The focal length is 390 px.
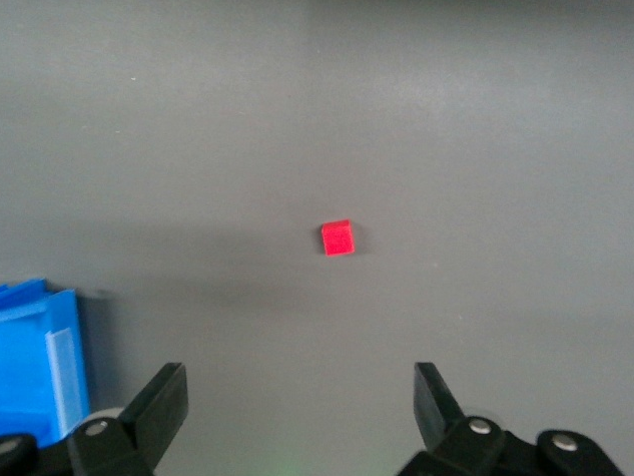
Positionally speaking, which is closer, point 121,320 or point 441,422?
point 441,422

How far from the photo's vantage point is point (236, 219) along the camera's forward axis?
524 millimetres

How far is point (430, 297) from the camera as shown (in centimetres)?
53.7

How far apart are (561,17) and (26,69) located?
0.650m

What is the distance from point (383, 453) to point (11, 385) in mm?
589

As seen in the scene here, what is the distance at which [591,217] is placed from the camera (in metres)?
0.496

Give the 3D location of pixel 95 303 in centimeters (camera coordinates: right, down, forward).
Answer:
(-32.6, 9.6, 56.8)

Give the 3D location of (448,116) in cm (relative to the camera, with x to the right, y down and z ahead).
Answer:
(16.1, -14.9, 47.5)

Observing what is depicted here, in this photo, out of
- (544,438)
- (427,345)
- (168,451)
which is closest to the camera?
(544,438)

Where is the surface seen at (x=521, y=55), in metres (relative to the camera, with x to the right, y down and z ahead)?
(0.241, -0.215, 0.453)

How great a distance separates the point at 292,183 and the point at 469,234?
0.794 ft

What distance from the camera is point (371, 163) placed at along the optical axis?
19.48 inches

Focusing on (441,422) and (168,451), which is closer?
(441,422)

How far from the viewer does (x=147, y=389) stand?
0.128 m

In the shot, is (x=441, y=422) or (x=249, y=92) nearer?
(x=441, y=422)

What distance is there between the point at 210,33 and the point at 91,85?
0.168m

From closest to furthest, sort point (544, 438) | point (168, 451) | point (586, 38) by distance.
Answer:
point (544, 438) < point (586, 38) < point (168, 451)

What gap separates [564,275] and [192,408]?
0.580m

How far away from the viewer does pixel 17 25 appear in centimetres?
47.5

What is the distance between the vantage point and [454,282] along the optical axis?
529 mm

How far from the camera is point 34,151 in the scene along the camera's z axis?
51.5 cm

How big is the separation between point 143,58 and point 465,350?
58.0cm

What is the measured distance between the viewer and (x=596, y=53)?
448 millimetres
